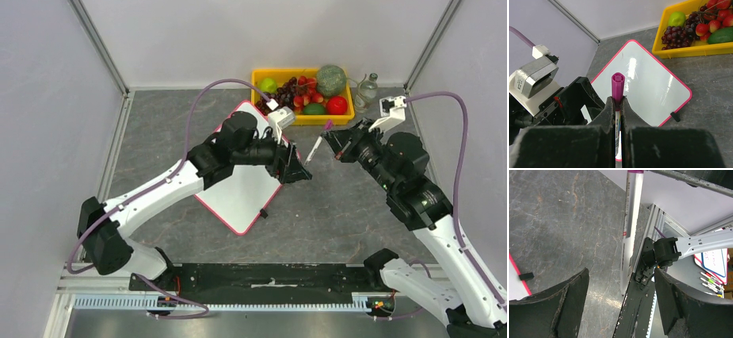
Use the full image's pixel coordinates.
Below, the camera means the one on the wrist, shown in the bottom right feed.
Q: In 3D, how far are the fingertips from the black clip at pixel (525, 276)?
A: 0.267 m.
